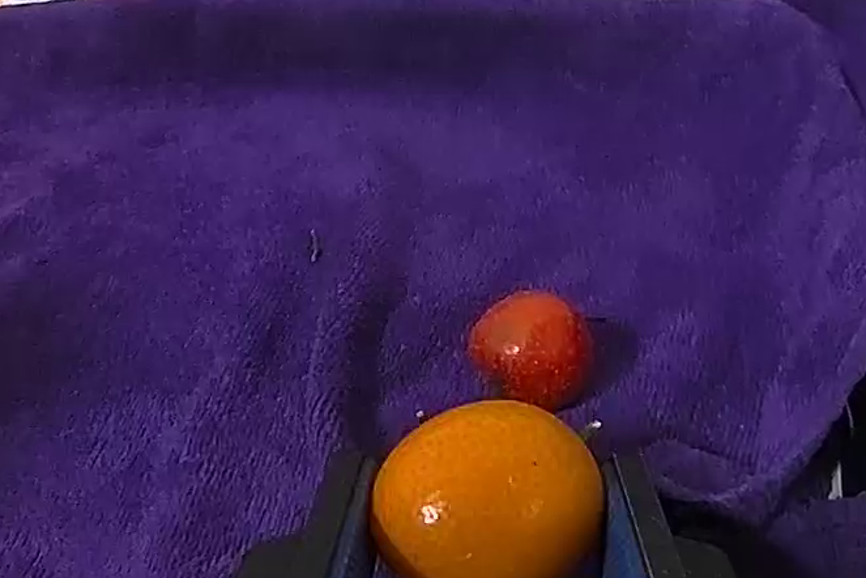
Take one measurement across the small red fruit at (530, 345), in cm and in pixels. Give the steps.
Real span: about 2.3 cm
Edges: (491, 306), (579, 394)
Span in pixels = sqrt((579 - 491)^2 + (394 - 306)^2) = 124 px
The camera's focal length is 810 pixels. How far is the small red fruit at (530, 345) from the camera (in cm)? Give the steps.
Distance from the camera = focal length * real span / span in pixels = 810 * 2.3 / 124 = 15.0 cm
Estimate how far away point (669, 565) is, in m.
0.09
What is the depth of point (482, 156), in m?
0.21
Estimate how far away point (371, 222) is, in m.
0.20
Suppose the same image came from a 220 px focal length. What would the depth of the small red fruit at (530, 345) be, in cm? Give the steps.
Distance from the camera = focal length * real span / span in pixels = 220 * 2.3 / 124 = 4.1 cm
